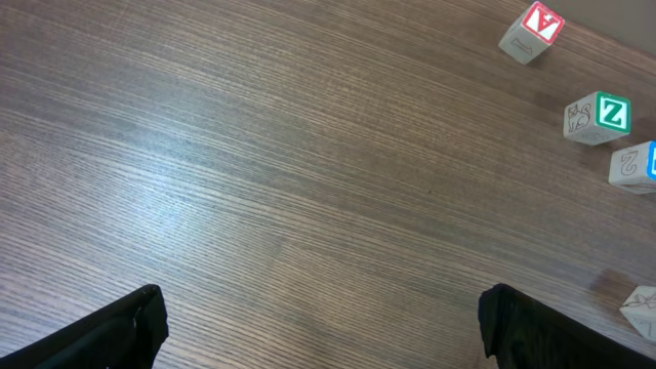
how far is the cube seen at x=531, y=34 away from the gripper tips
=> It's 279 mm.
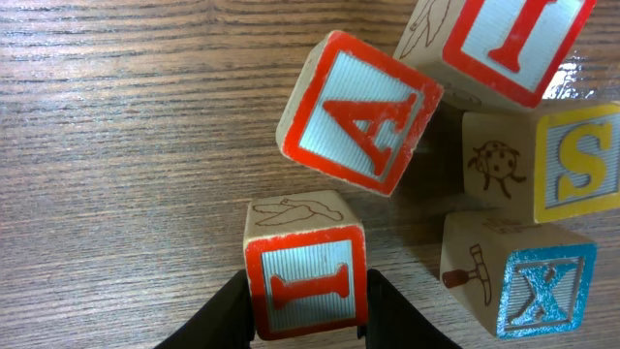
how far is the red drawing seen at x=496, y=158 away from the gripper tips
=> It's 68 mm.
